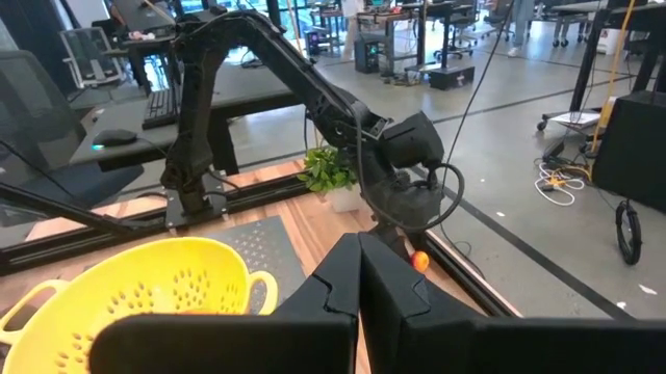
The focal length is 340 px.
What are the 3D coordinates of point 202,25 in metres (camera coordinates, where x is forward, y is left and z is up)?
(0.486, 0.185, 0.238)

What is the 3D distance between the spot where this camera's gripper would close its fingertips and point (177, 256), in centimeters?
24.4

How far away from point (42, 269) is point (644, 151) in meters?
2.56

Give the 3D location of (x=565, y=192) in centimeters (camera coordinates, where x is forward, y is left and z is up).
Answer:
(208.9, -146.9, -2.1)

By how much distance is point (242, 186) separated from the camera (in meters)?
0.82

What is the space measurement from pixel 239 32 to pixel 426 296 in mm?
500

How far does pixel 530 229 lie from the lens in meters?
1.85

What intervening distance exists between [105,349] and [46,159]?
7.321ft

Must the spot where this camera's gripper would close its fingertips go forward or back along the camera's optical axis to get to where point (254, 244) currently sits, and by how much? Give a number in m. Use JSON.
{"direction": "forward", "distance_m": 0.284}

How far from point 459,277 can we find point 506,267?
132.3cm

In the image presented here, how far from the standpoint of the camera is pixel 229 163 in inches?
42.51

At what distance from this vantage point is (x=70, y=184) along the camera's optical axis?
5.225 ft

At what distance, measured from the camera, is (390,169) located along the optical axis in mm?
494

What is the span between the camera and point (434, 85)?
13.861 feet

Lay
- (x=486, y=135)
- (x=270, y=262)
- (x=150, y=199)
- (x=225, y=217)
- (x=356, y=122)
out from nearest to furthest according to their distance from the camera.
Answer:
(x=270, y=262)
(x=356, y=122)
(x=225, y=217)
(x=150, y=199)
(x=486, y=135)

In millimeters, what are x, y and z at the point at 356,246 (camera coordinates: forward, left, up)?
(93, -7, -16)

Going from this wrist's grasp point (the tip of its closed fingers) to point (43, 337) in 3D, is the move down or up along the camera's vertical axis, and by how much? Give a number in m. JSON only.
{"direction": "down", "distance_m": 0.083}

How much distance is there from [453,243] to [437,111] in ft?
6.75

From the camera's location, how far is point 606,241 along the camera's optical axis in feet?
5.59

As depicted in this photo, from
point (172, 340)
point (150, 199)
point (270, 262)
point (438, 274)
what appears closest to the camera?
point (172, 340)

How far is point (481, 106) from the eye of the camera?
11.584ft

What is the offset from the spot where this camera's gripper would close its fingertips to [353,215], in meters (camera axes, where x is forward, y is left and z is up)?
(0.580, -0.036, -0.035)

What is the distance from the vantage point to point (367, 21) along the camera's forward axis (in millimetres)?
5081

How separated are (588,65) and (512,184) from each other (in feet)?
4.23

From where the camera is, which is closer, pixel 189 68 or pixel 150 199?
pixel 189 68

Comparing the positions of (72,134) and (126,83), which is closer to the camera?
(72,134)

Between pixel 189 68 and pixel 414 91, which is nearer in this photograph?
pixel 189 68
